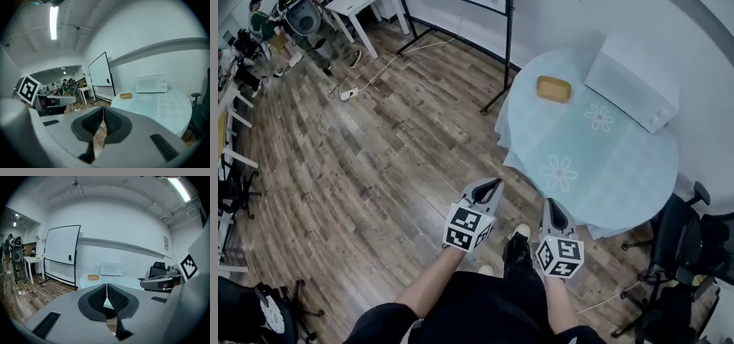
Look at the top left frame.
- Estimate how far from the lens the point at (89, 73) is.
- About 103.3 inches from the camera.
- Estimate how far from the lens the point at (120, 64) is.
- About 47.7 inches from the camera.
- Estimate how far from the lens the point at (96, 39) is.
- About 57.0 inches from the camera.
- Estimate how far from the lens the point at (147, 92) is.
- About 22.0 inches from the camera.
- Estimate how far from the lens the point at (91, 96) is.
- About 120.2 inches from the camera.
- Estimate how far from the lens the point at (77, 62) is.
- About 99.5 inches from the camera.
